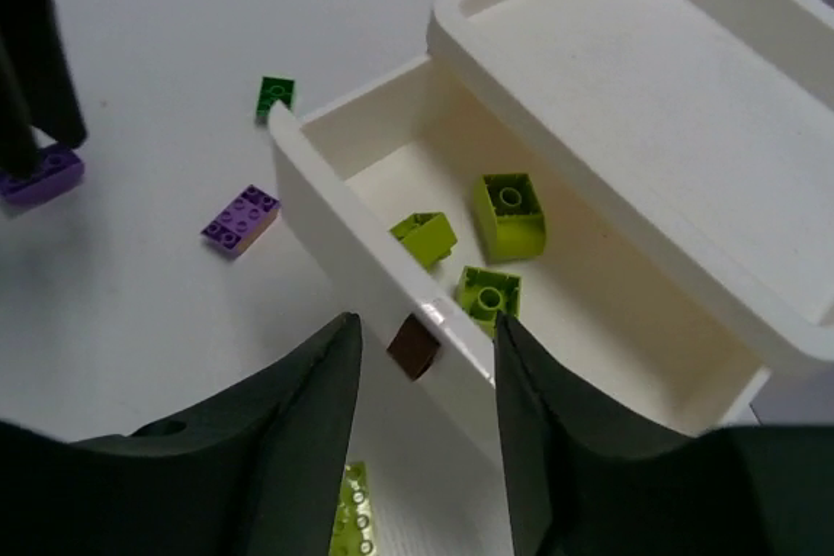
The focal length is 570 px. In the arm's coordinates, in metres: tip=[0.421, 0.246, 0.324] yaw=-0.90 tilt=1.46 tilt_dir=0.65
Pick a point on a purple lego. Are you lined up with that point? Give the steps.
Purple lego: at (252, 212)
Spot straight below the gripper: (341, 512)
Offset right in the image ≈ -0.102 m
Offset up in the image ≈ 0.227 m
Image right, in the arm's axes = (cos(yaw), sin(yaw)) = (cos(-0.90), sin(-0.90)) = (0.622, -0.783)
Image up, in the arm's axes = (-sin(yaw), cos(yaw)) = (0.783, 0.622)
Move = offset right · image right + offset up · image up = -0.102 · (0.622, -0.783) + 0.227 · (0.783, 0.622) = (0.114, 0.221) m
Target = tip + move = (0.421, 0.246) + (0.114, 0.221) = (0.535, 0.467) m
Length of the move = √(0.114² + 0.221²) = 0.249 m
Lined up (within 0.02 m)? 0.249 ≥ 0.02, so no
